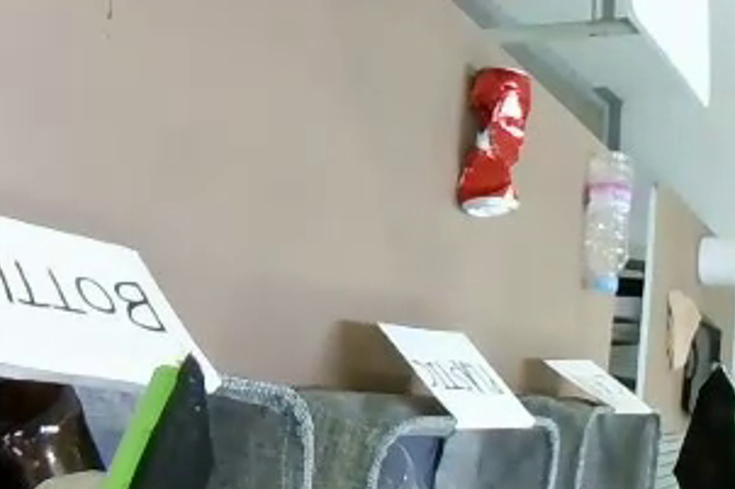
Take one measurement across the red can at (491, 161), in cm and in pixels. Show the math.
Real span ≈ 13.1 cm
Edges: (485, 214), (503, 69)
Span in the image = √((503 − 485)² + (214 − 69)²) = 146 px
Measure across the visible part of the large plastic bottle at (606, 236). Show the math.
Real span ≈ 17.1 cm
Edges: (603, 290), (612, 152)
Span in the image = √((612 − 603)² + (290 − 152)²) = 138 px
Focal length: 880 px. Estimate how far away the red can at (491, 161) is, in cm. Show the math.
Depth = focal length × real span ÷ span in the image = 880 × 13.1 ÷ 146 = 79.0 cm
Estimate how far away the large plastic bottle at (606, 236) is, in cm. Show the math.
Depth = focal length × real span ÷ span in the image = 880 × 17.1 ÷ 138 = 109.0 cm
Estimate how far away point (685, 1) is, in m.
1.605
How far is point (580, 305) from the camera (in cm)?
103.6
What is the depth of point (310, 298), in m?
0.598
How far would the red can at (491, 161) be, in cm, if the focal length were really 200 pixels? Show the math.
Depth = focal length × real span ÷ span in the image = 200 × 13.1 ÷ 146 = 17.9 cm
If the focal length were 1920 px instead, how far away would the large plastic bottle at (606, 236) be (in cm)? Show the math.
Depth = focal length × real span ÷ span in the image = 1920 × 17.1 ÷ 138 = 237.9 cm
